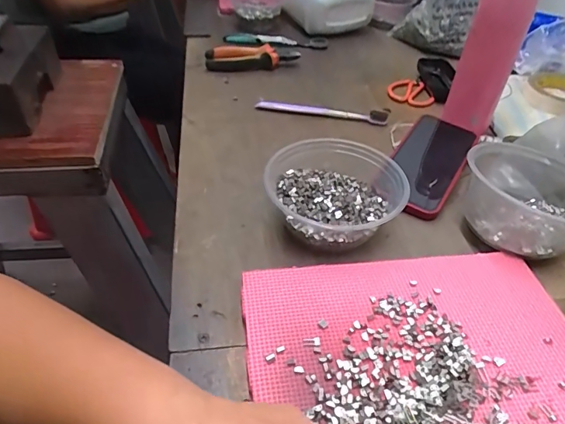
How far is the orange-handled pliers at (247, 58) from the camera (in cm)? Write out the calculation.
Edges: (205, 59), (300, 56)
Actual size across the line of sight ≈ 16.2 cm
Size in the image = √((300 − 205)² + (59 − 56)²) = 95 px
Focal length ≈ 440 px
Distance from the camera = focal length × actual size / size in the image = 440 × 16.2 / 95 = 75.0 cm
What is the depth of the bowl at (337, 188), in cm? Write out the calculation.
Edges: (265, 189), (410, 189)
Actual size across the line of sight ≈ 15.0 cm
Size in the image = 410 − 265 = 145 px
Distance from the camera = focal length × actual size / size in the image = 440 × 15.0 / 145 = 45.5 cm
